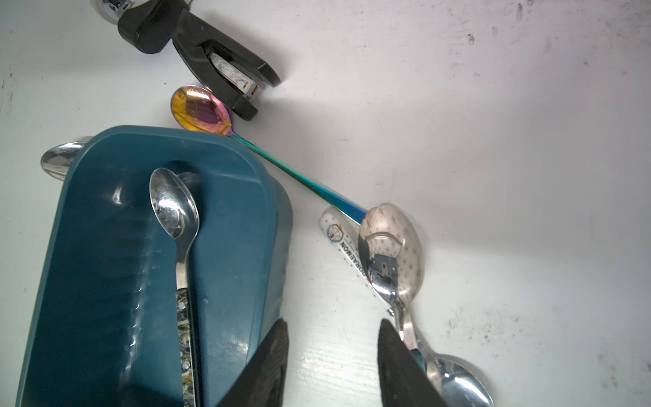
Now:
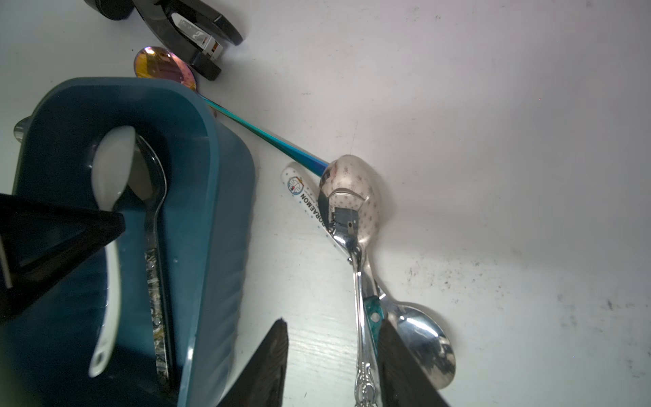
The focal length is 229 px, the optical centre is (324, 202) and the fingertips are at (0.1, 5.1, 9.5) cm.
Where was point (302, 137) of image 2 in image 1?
[340, 182]
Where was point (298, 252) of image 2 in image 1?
[334, 298]
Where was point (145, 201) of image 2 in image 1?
[177, 237]
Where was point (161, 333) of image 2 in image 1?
[190, 377]
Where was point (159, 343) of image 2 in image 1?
[188, 388]
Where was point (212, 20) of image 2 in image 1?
[255, 67]
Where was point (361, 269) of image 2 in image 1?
[402, 320]
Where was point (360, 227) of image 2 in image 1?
[400, 276]
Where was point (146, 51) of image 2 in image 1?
[185, 91]
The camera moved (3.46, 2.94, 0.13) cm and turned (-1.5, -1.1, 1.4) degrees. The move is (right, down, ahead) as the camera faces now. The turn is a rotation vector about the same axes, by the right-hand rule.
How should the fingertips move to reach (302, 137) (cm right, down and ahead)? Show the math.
In image 1: (340, 182)
Lens distortion: small
With the camera's turn undone = (340, 182) rotated by (1.5, 1.1, -1.4) degrees = (344, 175)
Disparity in x = 344 − 302 = 42 px
Pixels from centre = 344 − 324 = 20 px
Depth = (focal length × move right − pixels from centre × move ahead) ÷ disparity = (229 × 3.46 − 20 × 0.13) ÷ 42 = (792.34 − 2.6) ÷ 42 = 789.74 ÷ 42 = 18.8 cm
Right of the camera ≈ -1.8 cm
Down from the camera ≈ -5.0 cm
Offset = (right, down, depth) − fingertips = (-1.8, -5.0, 18.8) − (0.1, 5.1, 9.5) = (-1.9, -10.1, 9.3) cm
Would the fingertips close on that exact spot? no
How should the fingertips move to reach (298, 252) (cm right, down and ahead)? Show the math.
In image 1: (334, 298)
Lens distortion: small
With the camera's turn undone = (334, 298) rotated by (1.5, 1.1, -1.4) degrees = (341, 291)
Disparity in x = 341 − 298 = 43 px
Pixels from centre = 341 − 324 = 17 px
Depth = (focal length × move right − pixels from centre × move ahead) ÷ disparity = (229 × 3.46 − 17 × 0.13) ÷ 43 = (792.34 − 2.21) ÷ 43 = 790.13 ÷ 43 = 18.4 cm
Right of the camera ≈ -2.1 cm
Down from the camera ≈ 3.7 cm
Offset = (right, down, depth) − fingertips = (-2.1, 3.7, 18.4) − (0.1, 5.1, 9.5) = (-2.2, -1.4, 8.9) cm
Would the fingertips close on that exact spot? no
